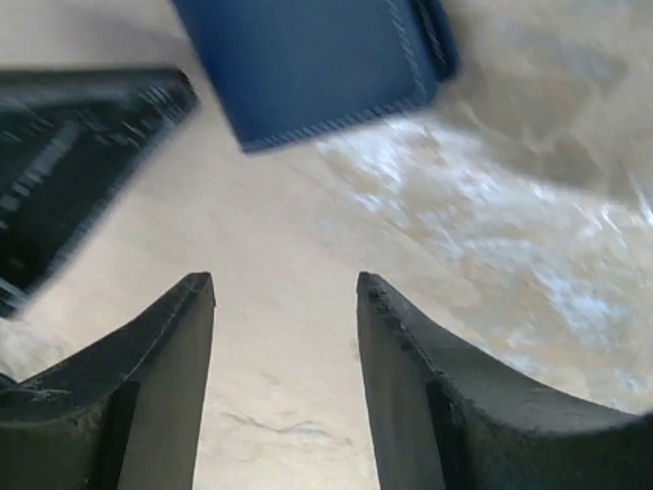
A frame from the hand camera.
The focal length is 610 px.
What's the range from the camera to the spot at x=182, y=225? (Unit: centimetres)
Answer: 25.4
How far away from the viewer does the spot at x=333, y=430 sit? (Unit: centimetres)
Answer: 27.6
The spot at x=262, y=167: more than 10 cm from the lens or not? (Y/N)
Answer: Y
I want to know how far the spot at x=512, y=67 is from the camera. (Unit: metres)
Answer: 0.156
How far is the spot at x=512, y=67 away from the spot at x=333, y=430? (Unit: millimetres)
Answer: 181
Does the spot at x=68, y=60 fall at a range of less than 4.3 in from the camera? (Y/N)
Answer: N
